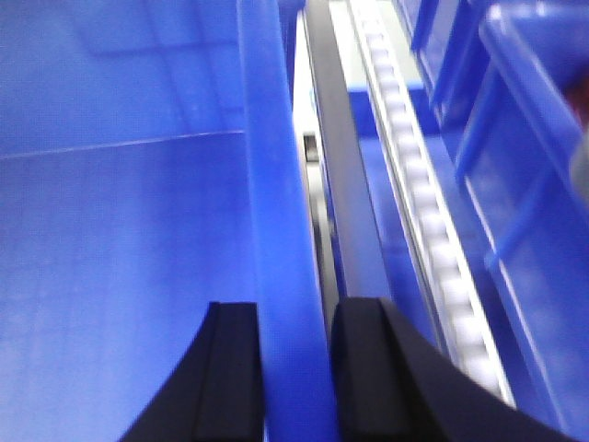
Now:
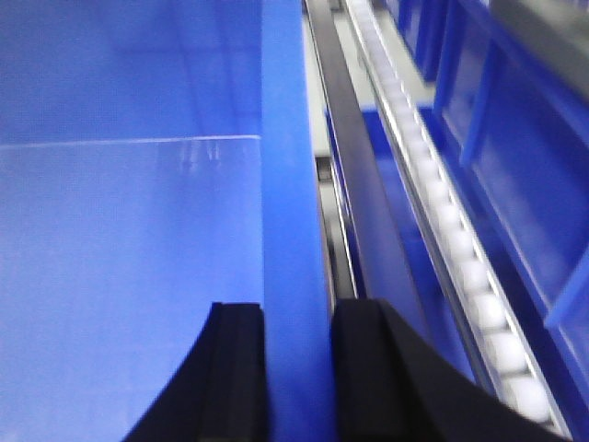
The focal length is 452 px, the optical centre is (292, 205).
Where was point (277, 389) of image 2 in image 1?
moved
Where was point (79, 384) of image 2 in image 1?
[115, 421]
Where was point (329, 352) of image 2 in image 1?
on the gripper
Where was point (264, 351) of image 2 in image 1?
on the gripper
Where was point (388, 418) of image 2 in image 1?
on the gripper
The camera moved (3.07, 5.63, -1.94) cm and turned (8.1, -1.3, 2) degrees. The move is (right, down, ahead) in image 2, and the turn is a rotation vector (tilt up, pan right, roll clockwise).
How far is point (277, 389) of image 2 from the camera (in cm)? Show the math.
Same point in image 1: it moved, so can't triangulate
Estimated depth ≈ 10.0 cm
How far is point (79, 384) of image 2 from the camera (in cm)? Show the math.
Same point in image 1: (115, 421)
Lens distortion: small
Without the rotation = (115, 421) rotated by (-8.1, 1.3, -2) degrees = (122, 510)
Disparity in y = 510 - 384 = 126 px
Pixels from centre = 510 - 205 = 305 px
Depth = (focal length × move down - pixels from centre × move ahead) / disparity = (452 × 5.63 - 305 × (-1.94)) / 126 = (2544.76 - (-591.7)) / 126 = 3136.46 / 126 = 24.9 cm
